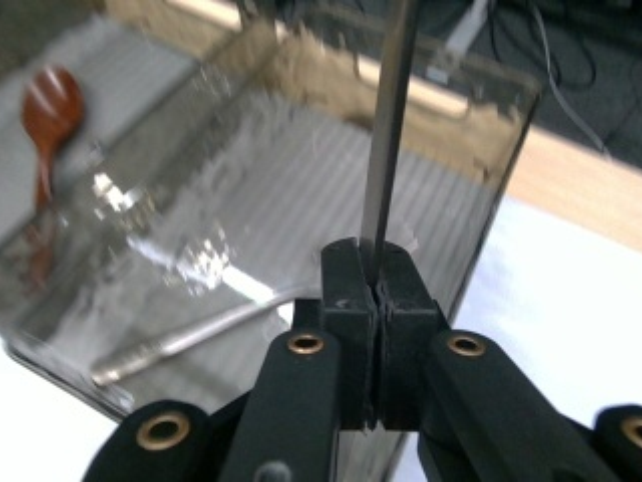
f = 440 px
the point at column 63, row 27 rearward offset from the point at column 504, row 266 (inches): 2.4
